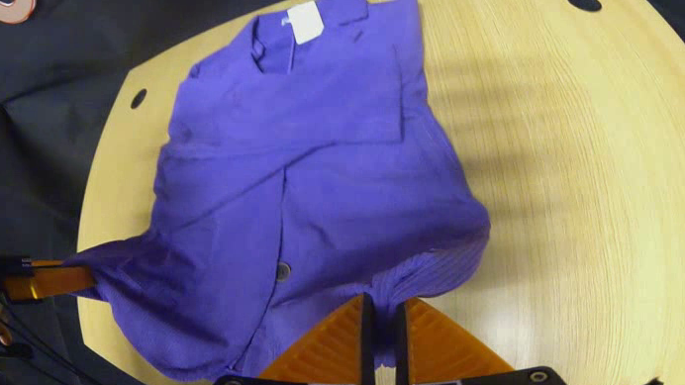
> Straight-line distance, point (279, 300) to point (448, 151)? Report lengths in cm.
roughly 22.1 cm
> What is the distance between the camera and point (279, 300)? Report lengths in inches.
That's 11.0 in.
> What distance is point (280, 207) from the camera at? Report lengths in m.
Close to 0.311 m.
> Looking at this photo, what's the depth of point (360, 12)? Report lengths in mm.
Around 380 mm.
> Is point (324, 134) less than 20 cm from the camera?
no
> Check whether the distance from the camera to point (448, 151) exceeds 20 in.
no
